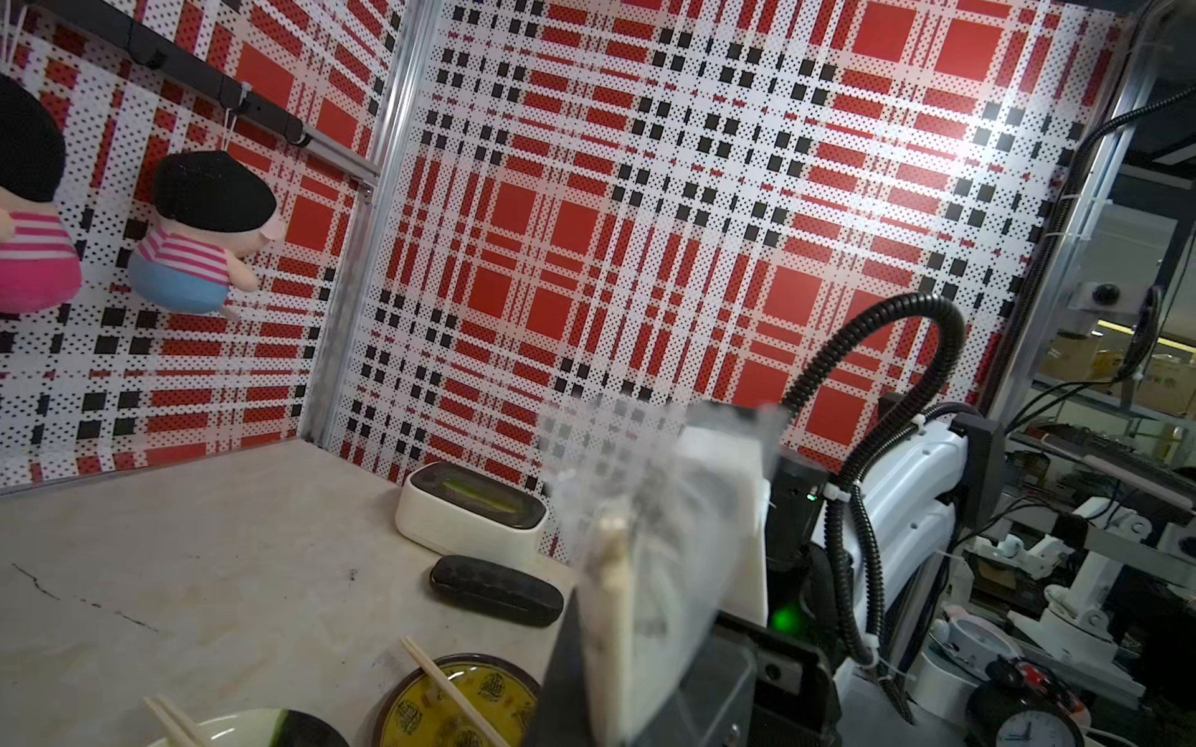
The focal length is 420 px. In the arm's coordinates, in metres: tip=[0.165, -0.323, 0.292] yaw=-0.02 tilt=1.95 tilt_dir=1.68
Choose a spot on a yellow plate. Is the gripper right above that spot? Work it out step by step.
Yellow plate: pixel (421, 719)
Where the gripper would land: below the image
Offset right in the image ≈ -0.071 m
Offset up in the image ≈ 0.233 m
Image right, in the arm's axes = (cos(yaw), sin(yaw)) = (cos(-0.02), sin(-0.02)) = (1.000, -0.020)
Image up, in the arm's axes = (-sin(yaw), cos(yaw)) = (0.020, 1.000)
Move = offset right * image right + offset up * image up = -0.071 * (1.000, -0.020) + 0.233 * (0.020, 1.000) = (-0.066, 0.234) m
Goal = tip + move = (0.165, -0.323) + (-0.066, 0.234) = (0.099, -0.089) m
Distance to move = sqrt((-0.066)^2 + 0.234^2) = 0.243 m
Lined up (within 0.02 m)? 0.243 >= 0.02, so no
